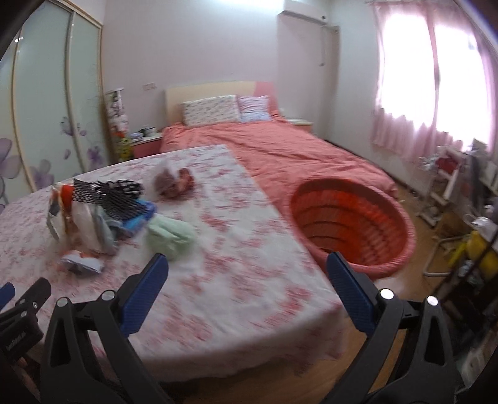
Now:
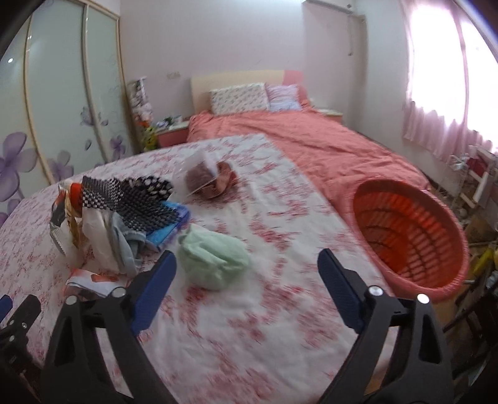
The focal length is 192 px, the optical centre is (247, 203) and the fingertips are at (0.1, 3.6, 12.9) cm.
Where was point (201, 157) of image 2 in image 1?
[166, 165]
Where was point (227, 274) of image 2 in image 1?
[178, 247]
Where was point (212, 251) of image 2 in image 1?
[168, 230]
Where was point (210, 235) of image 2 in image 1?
[168, 220]
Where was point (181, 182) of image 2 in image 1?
[150, 185]
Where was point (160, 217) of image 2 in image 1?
[133, 210]
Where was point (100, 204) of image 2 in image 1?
[88, 199]
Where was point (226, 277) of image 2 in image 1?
[178, 249]
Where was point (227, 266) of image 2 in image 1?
[178, 240]
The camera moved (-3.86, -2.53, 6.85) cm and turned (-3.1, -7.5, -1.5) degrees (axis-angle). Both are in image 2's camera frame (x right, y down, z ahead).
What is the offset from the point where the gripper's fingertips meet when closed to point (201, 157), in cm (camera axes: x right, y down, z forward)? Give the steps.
In image 1: (166, 165)
Lens distortion: small
Without the rotation = (166, 165) rotated by (3.1, 7.5, 1.5) degrees = (195, 154)
Shift in x = 195 − 201 = -6 px, too small to triangulate
Depth by eye ≈ 28.7 cm
Right of the camera ≈ -7.3 cm
Down from the camera ≈ -7.2 cm
Offset = (right, down, depth) − fingertips = (-7.3, -7.2, 28.7) − (0.1, 3.6, 12.9) = (-7.4, -10.8, 15.8) cm
Is that point where the fingertips would close? no
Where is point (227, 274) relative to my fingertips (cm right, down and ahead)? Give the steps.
In image 1: (178, 247)
Lens distortion: small
Without the rotation = (178, 247) rotated by (3.1, 7.5, 1.5) degrees = (205, 233)
Shift in y = 233 − 274 = -41 px
Pixels from centre = 233 − 203 = 30 px
Depth = (focal length × move down − pixels from centre × move ahead) / shift = (192 × (-2.53) − 30 × 6.85) / (-41) = (-485.76 − 205.5) / (-41) = -691.26 / (-41) = 16.9 cm
Right of the camera ≈ -1.9 cm
Down from the camera ≈ 6.7 cm
Offset = (right, down, depth) − fingertips = (-1.9, 6.7, 16.9) − (0.1, 3.6, 12.9) = (-2.0, 3.1, 4.0) cm
Is that point where the fingertips would close? no
